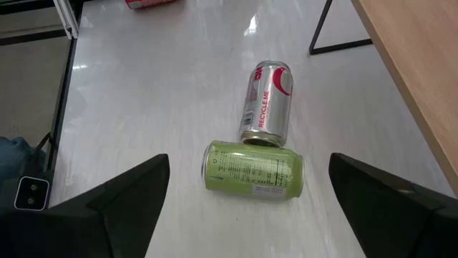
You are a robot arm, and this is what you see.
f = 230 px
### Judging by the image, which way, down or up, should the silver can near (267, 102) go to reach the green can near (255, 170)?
down

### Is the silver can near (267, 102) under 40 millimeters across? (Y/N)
N

